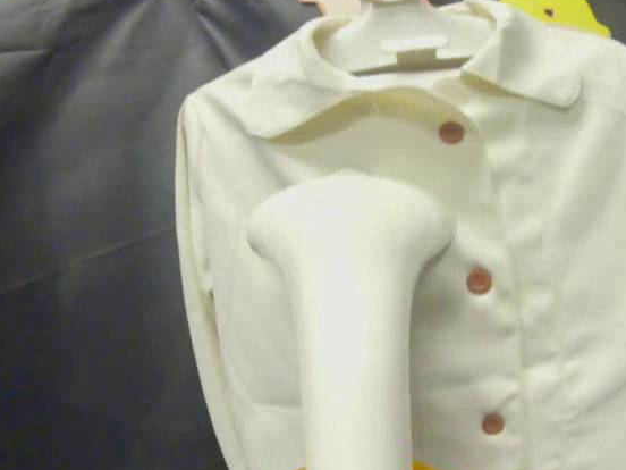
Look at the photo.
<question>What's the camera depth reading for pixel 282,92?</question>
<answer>21.7 cm.</answer>
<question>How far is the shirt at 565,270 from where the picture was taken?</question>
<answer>17.0 cm.</answer>
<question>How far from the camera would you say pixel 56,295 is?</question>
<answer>32.6 cm.</answer>
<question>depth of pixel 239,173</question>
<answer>23.1 cm.</answer>
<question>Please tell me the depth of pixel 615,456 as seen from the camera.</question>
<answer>13.8 cm.</answer>
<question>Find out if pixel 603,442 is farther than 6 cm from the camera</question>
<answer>Yep.</answer>
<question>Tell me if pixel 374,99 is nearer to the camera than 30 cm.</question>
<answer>Yep.</answer>
